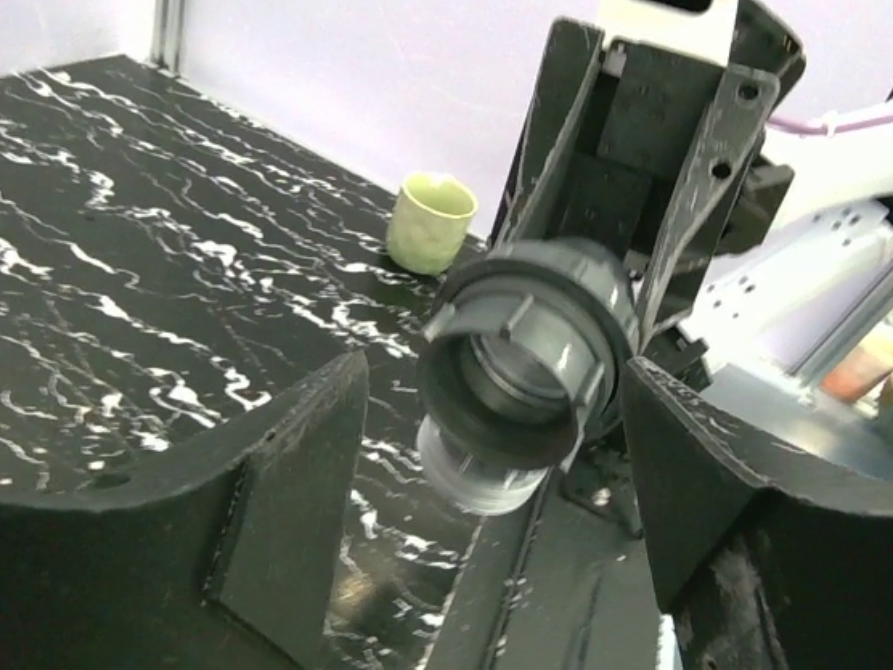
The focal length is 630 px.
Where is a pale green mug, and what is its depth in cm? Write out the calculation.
Position in the image: (424, 240)
Edges: (414, 272), (446, 176)
Size in pixels = √((446 - 414)² + (272 - 176)²) = 101 px
True size ≈ 12.0 cm
Depth = focal length × true size / size in pixels = 630 × 12.0 / 101 = 74.9 cm
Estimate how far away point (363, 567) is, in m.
0.435
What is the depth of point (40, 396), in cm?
43.9
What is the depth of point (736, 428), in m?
0.099
